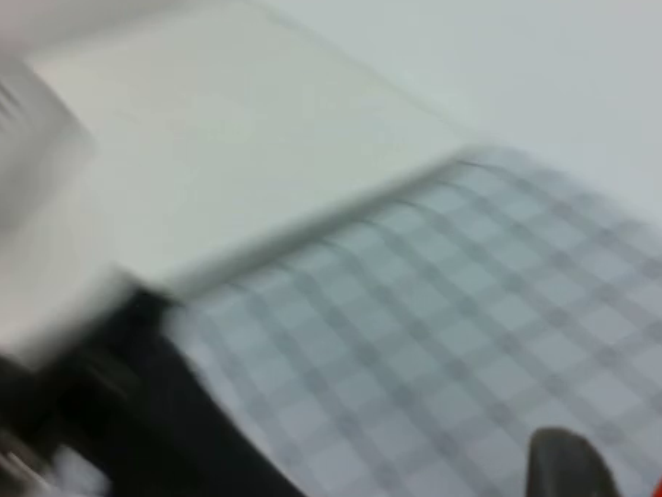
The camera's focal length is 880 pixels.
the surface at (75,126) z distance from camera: 0.964 m.
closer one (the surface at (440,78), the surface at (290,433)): The surface at (290,433).
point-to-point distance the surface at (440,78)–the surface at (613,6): 0.245 m.
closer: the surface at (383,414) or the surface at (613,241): The surface at (383,414).
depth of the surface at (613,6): 0.569 m.
